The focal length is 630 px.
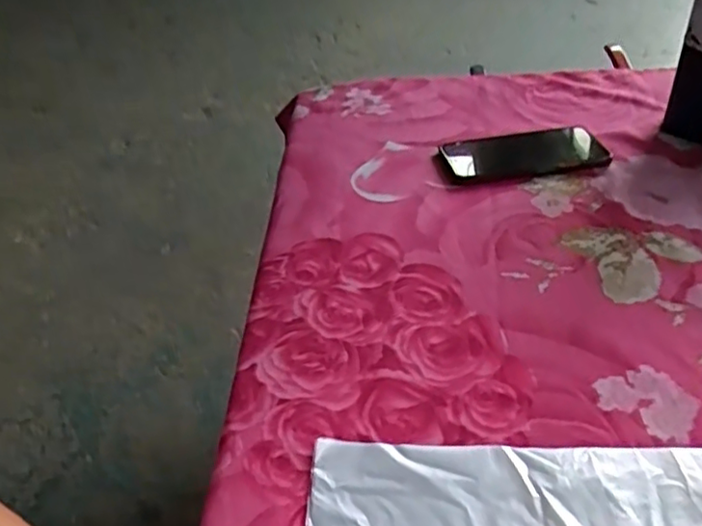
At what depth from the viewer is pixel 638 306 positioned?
1.571 ft

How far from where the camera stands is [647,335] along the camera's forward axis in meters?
0.46

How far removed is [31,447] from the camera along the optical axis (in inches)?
43.30

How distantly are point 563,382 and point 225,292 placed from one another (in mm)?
972

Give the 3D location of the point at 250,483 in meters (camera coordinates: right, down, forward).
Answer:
(-0.062, 0.136, 0.391)

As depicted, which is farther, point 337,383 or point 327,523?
point 337,383

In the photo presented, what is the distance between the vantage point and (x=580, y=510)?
360 millimetres

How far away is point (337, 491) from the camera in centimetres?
37.6

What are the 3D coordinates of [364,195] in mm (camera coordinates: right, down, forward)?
(13, -66, 614)

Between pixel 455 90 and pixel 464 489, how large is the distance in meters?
0.52

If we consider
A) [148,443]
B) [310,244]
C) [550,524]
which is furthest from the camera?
[148,443]

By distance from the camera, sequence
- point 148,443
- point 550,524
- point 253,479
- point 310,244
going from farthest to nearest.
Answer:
point 148,443, point 310,244, point 253,479, point 550,524

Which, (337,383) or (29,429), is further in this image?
(29,429)

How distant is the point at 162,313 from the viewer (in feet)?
4.40

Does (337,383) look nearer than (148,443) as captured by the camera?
Yes

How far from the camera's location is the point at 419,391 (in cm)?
43.1

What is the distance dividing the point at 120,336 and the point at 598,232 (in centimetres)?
104.7

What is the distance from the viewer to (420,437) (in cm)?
40.3

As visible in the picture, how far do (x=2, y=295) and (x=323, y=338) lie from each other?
1115 mm

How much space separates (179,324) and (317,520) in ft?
3.30

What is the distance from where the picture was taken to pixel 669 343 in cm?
44.9

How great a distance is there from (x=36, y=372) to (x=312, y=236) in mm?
817

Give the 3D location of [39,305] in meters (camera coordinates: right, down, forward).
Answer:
(-0.655, 0.090, 1.329)
